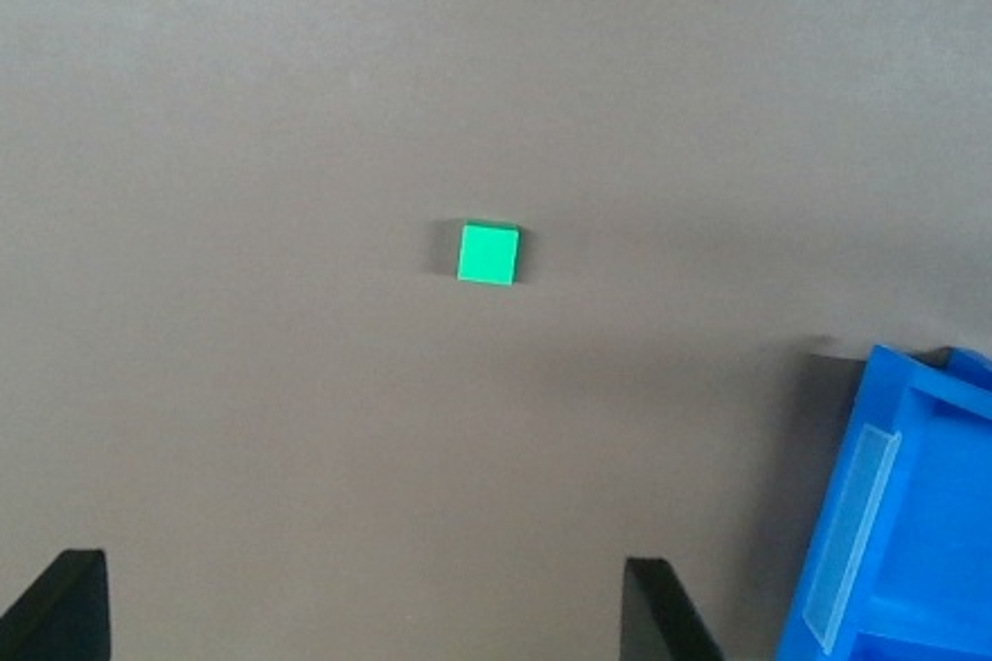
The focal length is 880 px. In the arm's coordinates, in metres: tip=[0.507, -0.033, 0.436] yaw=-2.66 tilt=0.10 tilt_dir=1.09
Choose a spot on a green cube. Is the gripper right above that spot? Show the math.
Green cube: at (488, 253)
Spot straight below the gripper: (462, 278)
Error right in the picture ≈ 0.017 m
Error up in the picture ≈ 0.020 m
Picture right, in the arm's axes = (cos(yaw), sin(yaw)) = (cos(-2.66), sin(-2.66)) = (-0.886, -0.463)
Picture up, in the arm's axes = (-sin(yaw), cos(yaw)) = (0.463, -0.886)
Move = error right × picture right + error up × picture up = 0.017 × (-0.886, -0.463) + 0.020 × (0.463, -0.886) = (-0.006, -0.026) m
New position = tip + move = (0.507, -0.033) + (-0.006, -0.026) = (0.501, -0.059) m
Length of the move = √((-0.006)² + (-0.026)²) = 0.027 m
Lined up (within 0.02 m)? 0.027 ≥ 0.02, so no
